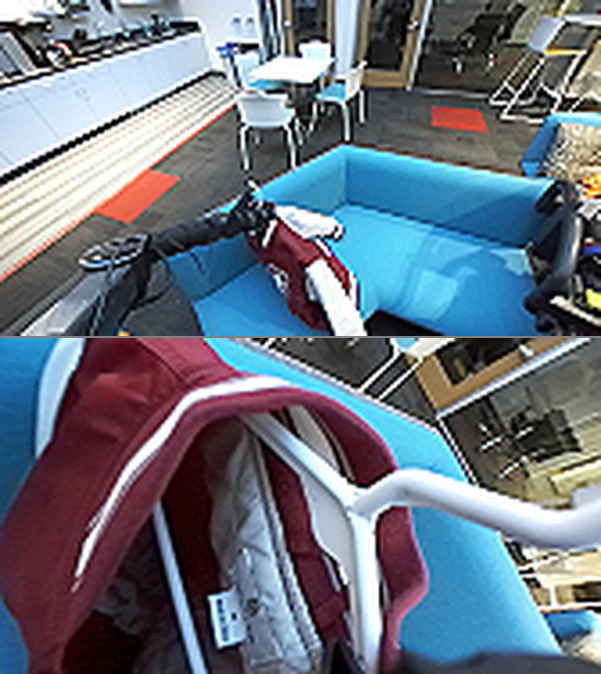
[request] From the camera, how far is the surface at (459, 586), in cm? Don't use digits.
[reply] Seventy-two centimetres.
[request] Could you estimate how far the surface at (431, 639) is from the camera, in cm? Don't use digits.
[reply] Seventy-seven centimetres.
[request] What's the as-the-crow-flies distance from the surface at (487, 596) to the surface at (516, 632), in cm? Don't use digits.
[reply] Ten centimetres.
